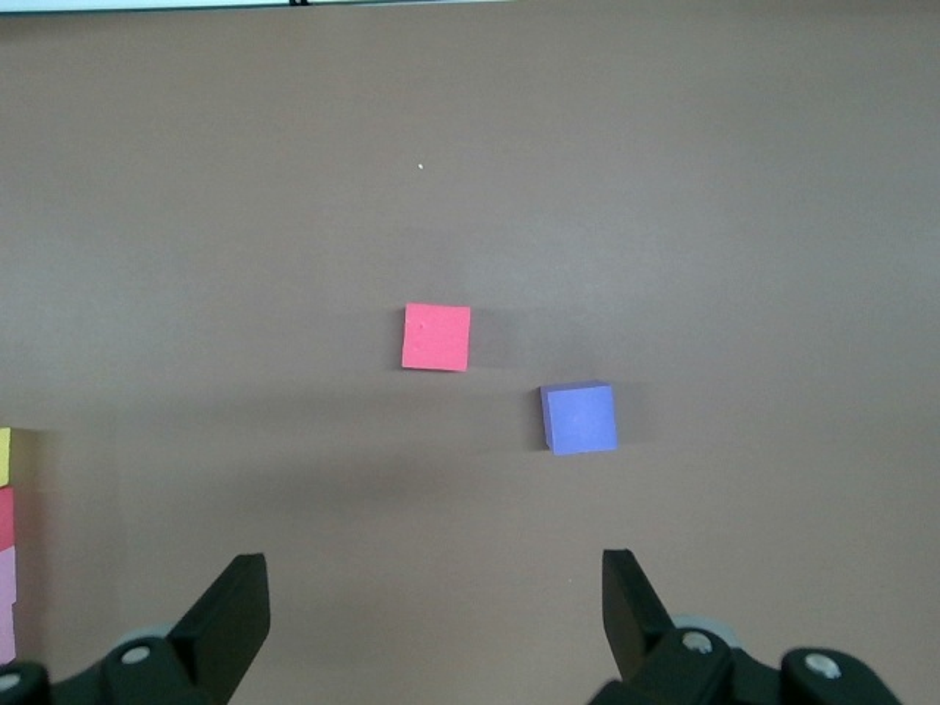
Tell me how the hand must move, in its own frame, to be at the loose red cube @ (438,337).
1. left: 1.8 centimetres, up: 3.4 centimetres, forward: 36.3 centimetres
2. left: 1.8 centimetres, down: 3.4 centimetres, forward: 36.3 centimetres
1
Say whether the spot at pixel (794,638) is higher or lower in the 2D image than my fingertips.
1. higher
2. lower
2
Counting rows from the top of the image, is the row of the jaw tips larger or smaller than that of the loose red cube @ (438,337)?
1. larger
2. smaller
1
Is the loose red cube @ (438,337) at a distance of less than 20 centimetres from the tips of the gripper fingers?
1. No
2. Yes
1
